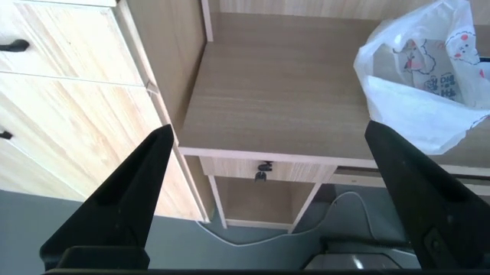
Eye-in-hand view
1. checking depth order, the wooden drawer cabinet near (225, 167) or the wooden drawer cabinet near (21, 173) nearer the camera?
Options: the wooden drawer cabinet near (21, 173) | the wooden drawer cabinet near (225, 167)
the wooden drawer cabinet near (225, 167)
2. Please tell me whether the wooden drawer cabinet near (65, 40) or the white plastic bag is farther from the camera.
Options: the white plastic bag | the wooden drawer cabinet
the white plastic bag
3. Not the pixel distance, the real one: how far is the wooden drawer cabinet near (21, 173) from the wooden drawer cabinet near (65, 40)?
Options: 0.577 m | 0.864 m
0.864 m
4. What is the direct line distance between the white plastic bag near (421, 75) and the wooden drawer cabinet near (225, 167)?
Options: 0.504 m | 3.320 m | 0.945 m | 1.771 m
0.504 m
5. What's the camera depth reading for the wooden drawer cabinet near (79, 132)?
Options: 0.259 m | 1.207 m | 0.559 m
0.559 m
